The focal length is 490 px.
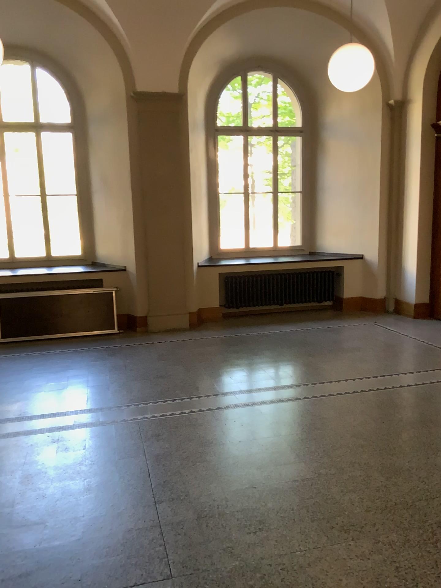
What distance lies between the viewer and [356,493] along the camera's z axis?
9.28ft

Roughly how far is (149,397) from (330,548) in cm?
239

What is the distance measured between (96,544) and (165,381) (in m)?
2.45

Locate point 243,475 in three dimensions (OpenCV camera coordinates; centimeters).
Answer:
(15, 117, 305)

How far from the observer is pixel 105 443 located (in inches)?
139

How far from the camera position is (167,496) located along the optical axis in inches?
112

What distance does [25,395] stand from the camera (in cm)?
448

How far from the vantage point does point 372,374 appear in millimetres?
4836

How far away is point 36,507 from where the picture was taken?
9.10 ft

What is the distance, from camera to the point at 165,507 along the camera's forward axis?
2.74m

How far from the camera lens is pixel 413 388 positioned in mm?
4418

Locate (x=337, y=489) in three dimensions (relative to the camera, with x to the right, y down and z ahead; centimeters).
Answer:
(70, 119, 288)

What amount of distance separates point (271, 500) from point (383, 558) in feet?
2.22

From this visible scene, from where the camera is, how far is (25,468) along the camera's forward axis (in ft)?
10.5

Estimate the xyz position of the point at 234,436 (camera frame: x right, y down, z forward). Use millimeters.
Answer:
(109, 1097, 3604)
